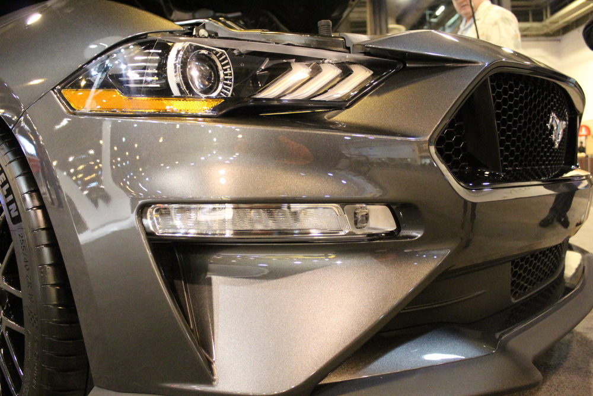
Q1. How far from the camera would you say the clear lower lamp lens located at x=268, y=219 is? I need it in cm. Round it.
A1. 96 cm

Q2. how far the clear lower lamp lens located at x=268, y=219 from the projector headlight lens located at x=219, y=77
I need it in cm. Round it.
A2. 27 cm

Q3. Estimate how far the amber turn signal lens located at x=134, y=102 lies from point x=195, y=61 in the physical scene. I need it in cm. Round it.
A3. 13 cm

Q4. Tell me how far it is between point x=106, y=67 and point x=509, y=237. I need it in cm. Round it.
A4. 82 cm

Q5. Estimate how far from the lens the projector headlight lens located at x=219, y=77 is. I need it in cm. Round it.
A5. 101 cm

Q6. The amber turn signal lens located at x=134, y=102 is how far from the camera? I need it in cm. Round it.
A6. 99 cm

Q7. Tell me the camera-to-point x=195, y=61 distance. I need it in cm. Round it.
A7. 99 cm

